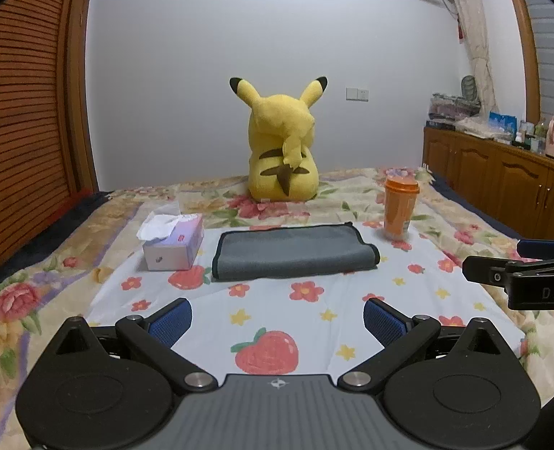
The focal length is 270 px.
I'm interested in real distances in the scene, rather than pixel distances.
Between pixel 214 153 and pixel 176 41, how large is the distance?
883mm

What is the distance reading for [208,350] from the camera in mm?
301

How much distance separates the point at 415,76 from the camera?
162.5 cm

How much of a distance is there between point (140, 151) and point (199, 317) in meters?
1.725

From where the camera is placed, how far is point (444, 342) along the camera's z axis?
0.079m

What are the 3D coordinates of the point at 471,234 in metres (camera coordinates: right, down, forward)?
(0.557, 0.019, 0.623)

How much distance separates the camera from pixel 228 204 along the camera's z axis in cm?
87.9

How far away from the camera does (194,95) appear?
1591mm

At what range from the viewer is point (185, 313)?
0.128 meters

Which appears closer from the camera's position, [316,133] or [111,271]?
[111,271]

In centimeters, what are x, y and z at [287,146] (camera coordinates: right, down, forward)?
(3.1, -23.6, 77.8)

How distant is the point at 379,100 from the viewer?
1.708 m

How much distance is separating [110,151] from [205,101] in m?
0.802

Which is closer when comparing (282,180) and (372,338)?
(372,338)

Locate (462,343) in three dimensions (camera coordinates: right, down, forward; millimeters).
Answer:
(60, 38, 65)

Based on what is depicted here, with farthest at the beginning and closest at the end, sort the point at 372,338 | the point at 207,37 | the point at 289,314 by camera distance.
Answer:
the point at 207,37
the point at 289,314
the point at 372,338

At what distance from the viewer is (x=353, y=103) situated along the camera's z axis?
1.709 m

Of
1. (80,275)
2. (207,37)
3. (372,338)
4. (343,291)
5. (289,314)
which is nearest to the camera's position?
(372,338)

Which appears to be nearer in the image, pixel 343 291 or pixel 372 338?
pixel 372 338

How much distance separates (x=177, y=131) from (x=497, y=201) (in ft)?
6.757

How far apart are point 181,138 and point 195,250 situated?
143.6cm

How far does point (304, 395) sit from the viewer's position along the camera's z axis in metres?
0.053

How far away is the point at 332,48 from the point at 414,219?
4.842 feet
